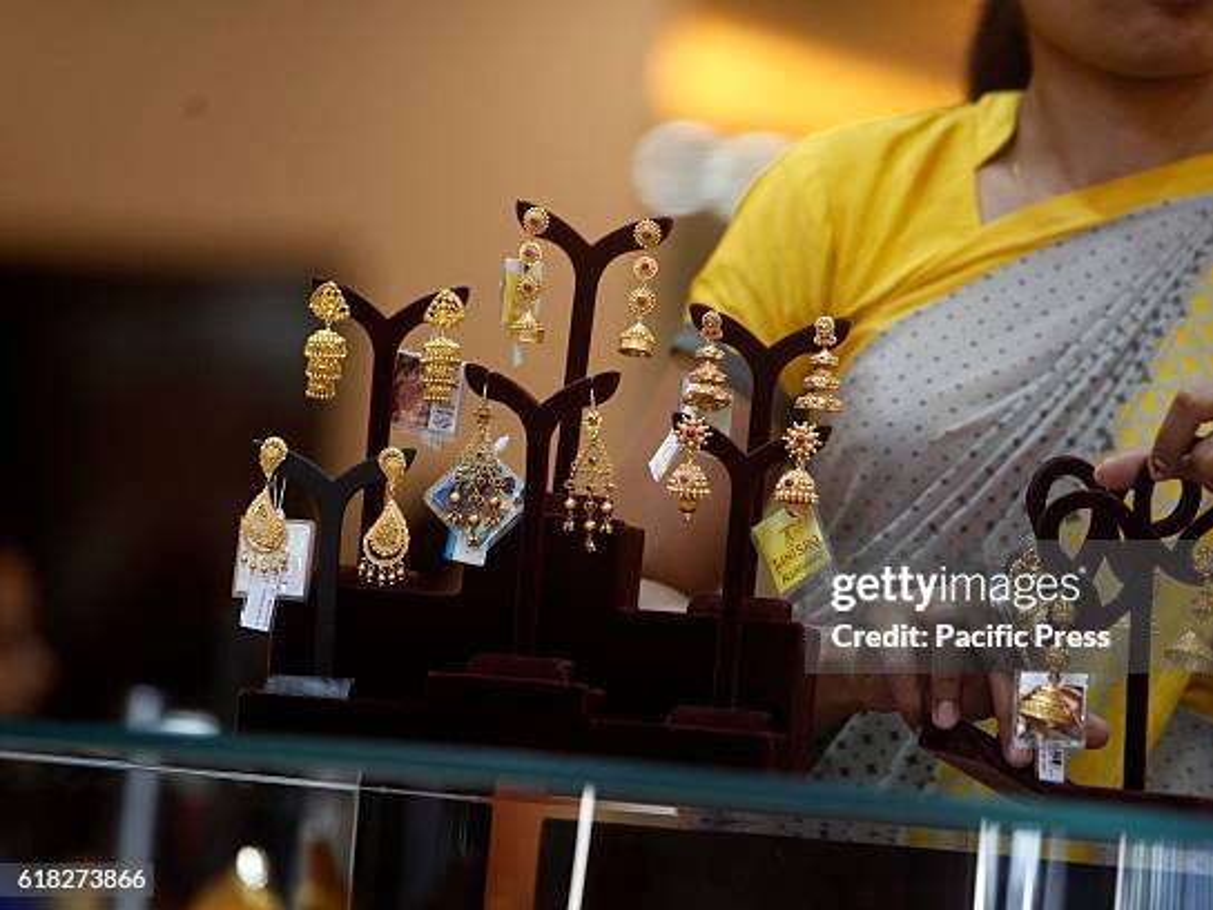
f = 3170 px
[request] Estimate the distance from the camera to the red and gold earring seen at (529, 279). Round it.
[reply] ~1.6 m.
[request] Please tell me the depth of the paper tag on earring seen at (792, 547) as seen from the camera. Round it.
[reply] ~1.5 m.
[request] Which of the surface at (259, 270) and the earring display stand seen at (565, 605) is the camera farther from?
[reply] The surface at (259, 270).
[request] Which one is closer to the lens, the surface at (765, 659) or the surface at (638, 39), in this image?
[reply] The surface at (765, 659).
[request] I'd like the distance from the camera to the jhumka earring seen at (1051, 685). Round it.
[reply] ~1.5 m.
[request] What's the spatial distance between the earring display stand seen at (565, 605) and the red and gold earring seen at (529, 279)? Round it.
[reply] ~0.2 m.
